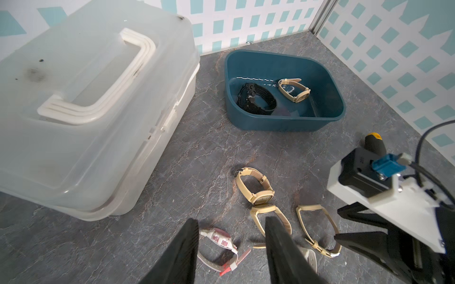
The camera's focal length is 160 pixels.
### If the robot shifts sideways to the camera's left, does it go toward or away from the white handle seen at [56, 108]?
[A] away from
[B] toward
B

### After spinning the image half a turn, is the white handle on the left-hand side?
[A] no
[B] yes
A

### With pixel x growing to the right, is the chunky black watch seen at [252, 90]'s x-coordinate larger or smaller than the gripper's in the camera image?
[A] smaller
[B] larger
B

